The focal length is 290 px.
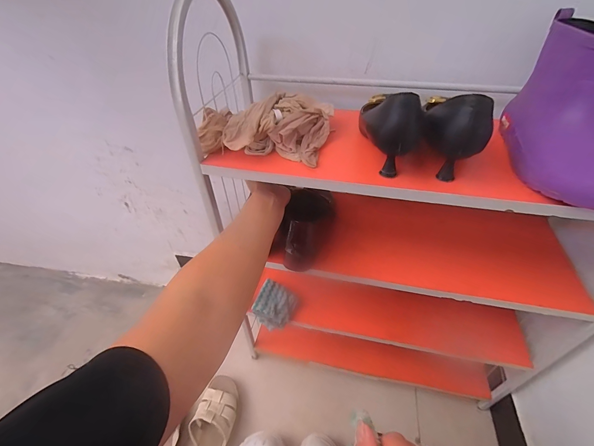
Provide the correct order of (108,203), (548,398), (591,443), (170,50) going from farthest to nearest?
(108,203), (548,398), (591,443), (170,50)

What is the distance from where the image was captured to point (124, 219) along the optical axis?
95.9 centimetres

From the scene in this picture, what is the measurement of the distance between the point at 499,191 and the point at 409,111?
20.3 cm

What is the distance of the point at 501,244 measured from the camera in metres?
0.55

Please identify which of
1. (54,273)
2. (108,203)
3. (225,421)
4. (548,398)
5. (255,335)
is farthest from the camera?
(54,273)

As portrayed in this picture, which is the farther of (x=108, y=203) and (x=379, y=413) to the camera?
(x=108, y=203)

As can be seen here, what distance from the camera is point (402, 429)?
72.9 centimetres

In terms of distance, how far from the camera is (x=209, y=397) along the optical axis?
0.72 meters

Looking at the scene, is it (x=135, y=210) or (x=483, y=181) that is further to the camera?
(x=135, y=210)

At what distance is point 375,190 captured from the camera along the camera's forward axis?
0.38 meters

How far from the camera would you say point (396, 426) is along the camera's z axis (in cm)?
73.2

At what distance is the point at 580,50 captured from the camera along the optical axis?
0.33m

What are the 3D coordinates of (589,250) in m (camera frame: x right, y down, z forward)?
(0.516, 0.049, 0.509)

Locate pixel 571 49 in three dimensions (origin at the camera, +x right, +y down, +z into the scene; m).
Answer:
(0.322, -0.204, 0.339)

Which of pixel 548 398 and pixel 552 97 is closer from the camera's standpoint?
pixel 552 97

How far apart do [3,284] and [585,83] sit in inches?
73.77

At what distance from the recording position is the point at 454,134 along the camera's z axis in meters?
0.31

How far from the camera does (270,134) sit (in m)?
0.41

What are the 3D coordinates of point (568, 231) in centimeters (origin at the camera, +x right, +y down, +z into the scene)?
(52.6, 1.7, 56.0)

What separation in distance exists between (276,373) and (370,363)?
0.865 ft

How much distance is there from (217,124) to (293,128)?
111 millimetres

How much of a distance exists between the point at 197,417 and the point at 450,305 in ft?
2.10

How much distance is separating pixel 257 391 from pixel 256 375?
0.04m
